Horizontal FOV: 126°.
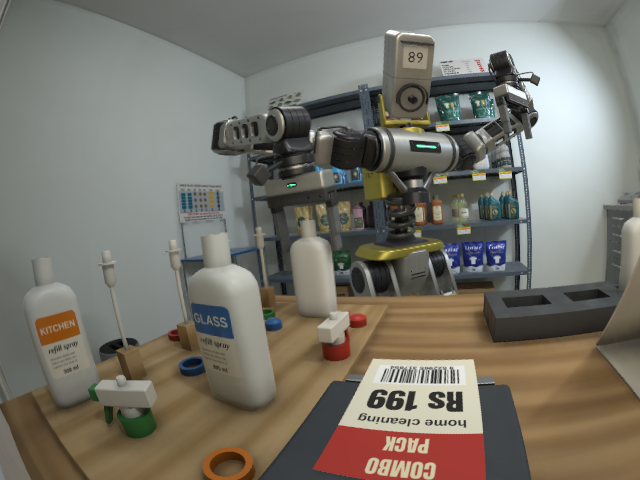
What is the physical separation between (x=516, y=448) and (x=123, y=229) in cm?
223.6

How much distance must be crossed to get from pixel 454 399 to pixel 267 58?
337.8 cm

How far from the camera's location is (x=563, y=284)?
2045 millimetres

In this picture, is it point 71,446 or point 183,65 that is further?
point 183,65

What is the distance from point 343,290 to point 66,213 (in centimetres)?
227.4

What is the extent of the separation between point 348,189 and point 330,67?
133.2 cm

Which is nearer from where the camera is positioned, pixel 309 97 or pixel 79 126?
pixel 79 126

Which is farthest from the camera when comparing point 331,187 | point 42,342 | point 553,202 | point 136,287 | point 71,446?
point 553,202

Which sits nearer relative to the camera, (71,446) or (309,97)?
(71,446)

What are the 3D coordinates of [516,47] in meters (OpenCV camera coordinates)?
(1.887, -1.849, 1.922)

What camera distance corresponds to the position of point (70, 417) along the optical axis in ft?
0.618

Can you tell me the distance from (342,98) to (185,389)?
2.577 m

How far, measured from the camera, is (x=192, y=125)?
7.838 ft

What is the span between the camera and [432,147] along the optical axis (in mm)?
752

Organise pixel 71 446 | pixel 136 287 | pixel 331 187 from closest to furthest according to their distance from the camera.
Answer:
pixel 71 446 → pixel 331 187 → pixel 136 287

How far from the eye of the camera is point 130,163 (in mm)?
1801

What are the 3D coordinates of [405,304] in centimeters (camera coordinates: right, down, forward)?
(16.6, 12.5, 54.1)

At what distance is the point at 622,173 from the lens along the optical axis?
1651 millimetres

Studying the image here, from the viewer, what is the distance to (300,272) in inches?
19.52

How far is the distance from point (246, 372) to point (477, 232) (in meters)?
2.589

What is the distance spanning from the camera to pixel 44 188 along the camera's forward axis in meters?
1.183

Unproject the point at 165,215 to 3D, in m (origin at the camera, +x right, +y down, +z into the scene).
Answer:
(-1.242, -0.197, 2.119)

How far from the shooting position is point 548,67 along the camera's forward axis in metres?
1.826
